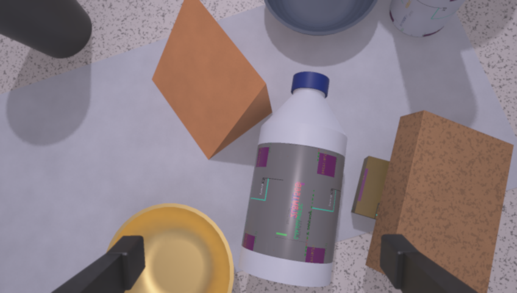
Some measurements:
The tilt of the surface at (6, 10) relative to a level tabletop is 83 deg.
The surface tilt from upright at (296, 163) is 89 deg.
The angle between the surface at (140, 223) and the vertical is 31 deg.
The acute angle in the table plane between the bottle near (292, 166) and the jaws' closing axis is 80 deg.
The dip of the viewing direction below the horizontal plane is 78 deg.
